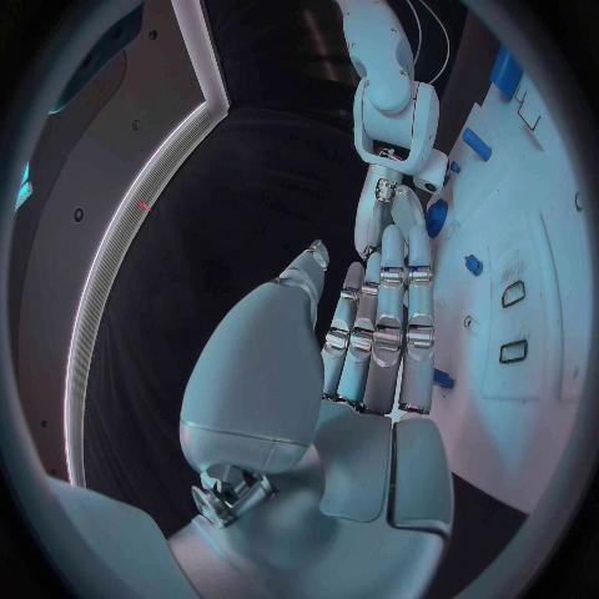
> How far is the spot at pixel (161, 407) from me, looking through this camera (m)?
0.533 metres.
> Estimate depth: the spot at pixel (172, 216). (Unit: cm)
77.2 centimetres.
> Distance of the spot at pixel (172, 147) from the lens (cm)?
78.8 centimetres.
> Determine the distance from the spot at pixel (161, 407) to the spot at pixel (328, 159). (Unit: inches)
49.3 inches.
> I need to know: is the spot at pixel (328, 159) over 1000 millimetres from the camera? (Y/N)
N.
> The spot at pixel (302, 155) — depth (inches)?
30.5 inches.
